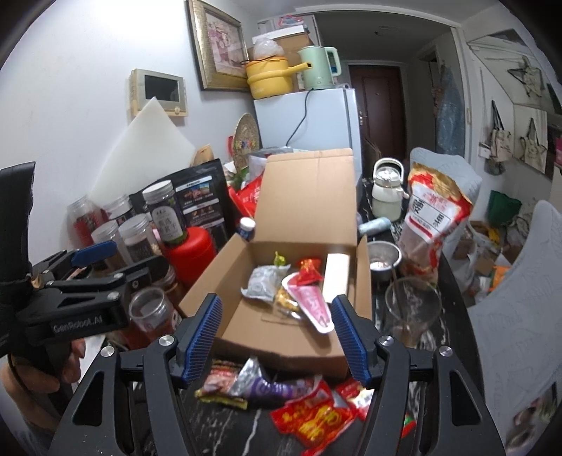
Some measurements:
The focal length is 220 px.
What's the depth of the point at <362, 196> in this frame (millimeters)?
Approximately 797 millimeters.
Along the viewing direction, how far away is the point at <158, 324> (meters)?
Approximately 0.312 meters.
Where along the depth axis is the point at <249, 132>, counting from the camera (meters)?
Approximately 0.735 meters.
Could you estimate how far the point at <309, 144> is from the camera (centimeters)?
Approximately 99.3 centimeters.
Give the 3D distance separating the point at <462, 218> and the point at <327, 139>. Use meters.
Approximately 0.836 meters.
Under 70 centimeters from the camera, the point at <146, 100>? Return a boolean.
True
